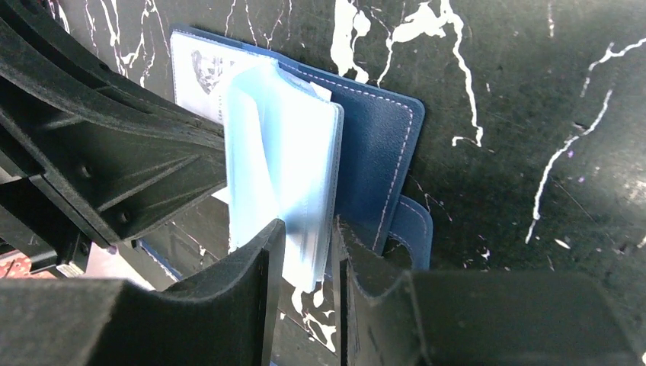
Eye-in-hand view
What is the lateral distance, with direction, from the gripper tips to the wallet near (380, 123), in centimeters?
3.1 cm right.
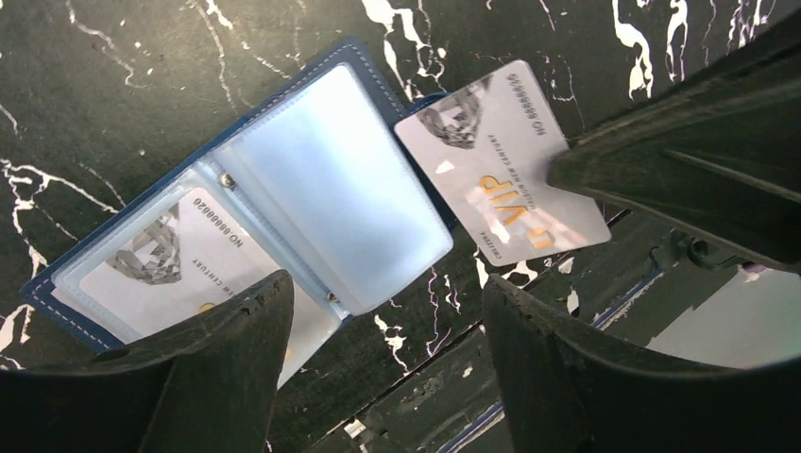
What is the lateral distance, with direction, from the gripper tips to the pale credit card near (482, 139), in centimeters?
3.5 cm right.
